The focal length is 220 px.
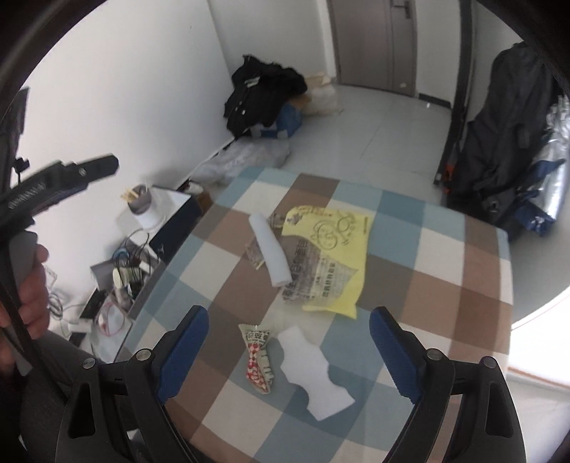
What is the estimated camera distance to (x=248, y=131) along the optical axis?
4.135 ft

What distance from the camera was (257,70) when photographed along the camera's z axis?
934 millimetres

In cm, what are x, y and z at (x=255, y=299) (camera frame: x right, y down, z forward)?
(-3.7, 5.6, 23.0)

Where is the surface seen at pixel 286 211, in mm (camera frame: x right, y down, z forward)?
(-5, -48, 292)

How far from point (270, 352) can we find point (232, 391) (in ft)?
0.192

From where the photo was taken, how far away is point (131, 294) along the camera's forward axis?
2.117 ft

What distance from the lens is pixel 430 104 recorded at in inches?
56.72

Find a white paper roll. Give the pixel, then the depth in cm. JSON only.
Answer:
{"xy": [269, 251], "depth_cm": 24.5}

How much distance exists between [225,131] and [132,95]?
61.3cm

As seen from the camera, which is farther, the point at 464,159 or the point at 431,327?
the point at 464,159

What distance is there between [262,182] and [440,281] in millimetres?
288

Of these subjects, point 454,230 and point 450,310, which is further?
point 454,230

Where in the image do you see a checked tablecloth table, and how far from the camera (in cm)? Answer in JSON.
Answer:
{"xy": [445, 285], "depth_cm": 19.6}

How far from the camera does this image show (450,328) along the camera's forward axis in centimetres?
17.1

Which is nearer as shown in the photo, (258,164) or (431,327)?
(431,327)

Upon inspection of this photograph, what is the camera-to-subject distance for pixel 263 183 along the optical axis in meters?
0.333

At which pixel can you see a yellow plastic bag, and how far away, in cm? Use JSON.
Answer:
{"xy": [335, 249], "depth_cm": 23.5}

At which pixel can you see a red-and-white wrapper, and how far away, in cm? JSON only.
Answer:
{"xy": [258, 360], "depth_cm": 18.5}

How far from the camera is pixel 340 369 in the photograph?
0.177 metres

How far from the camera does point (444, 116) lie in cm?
127.4

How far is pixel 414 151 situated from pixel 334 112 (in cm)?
67.3
